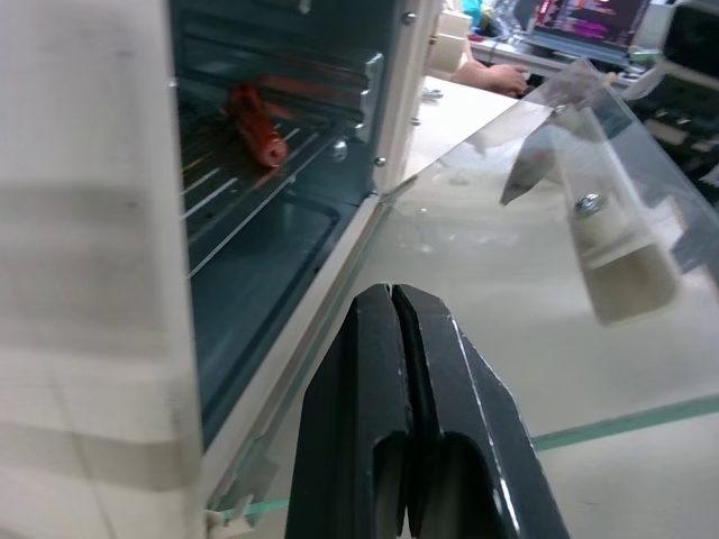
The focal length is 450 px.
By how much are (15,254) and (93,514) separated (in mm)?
81

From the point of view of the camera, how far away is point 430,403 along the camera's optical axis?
6.1cm

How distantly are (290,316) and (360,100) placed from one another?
15.8 cm

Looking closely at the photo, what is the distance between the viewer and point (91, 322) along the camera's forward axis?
7.6 cm

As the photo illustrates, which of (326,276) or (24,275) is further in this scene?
(326,276)

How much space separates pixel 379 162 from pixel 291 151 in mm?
64

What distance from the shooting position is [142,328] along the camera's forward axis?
76 millimetres

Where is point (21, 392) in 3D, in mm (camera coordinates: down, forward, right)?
(25, 90, -69)

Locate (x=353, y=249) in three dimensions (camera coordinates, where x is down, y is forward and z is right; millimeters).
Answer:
(-14, 300, -4)

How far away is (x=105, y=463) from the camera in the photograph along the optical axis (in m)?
0.10

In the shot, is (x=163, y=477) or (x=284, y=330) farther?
(x=284, y=330)

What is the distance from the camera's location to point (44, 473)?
10.7cm

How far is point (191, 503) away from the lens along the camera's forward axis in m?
0.12

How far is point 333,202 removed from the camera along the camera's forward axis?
351 mm

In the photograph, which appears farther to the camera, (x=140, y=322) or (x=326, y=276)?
(x=326, y=276)

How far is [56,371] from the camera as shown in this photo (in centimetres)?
8.4

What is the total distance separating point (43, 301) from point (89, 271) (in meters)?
0.01

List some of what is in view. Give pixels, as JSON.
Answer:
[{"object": "door", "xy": [528, 281]}]
